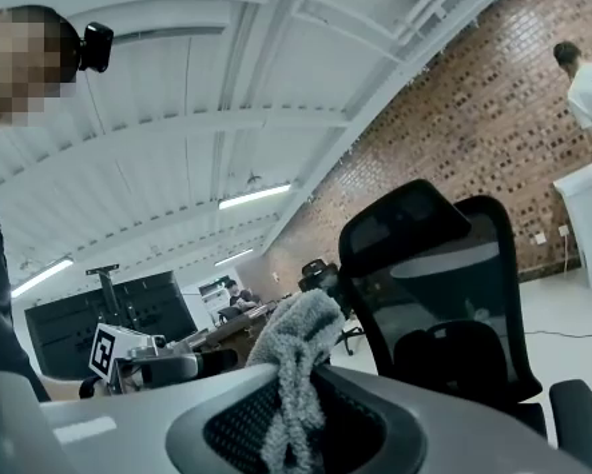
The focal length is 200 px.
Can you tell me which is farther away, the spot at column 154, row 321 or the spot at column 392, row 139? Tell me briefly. Farther: the spot at column 392, row 139
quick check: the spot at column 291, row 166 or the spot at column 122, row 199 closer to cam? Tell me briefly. The spot at column 122, row 199 is closer.
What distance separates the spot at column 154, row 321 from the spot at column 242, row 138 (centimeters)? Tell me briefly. Roughly 216 cm in a straight line.
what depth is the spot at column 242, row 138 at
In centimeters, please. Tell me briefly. Approximately 236 cm.
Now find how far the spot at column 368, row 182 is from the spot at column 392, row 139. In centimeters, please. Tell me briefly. Close to 69 cm.
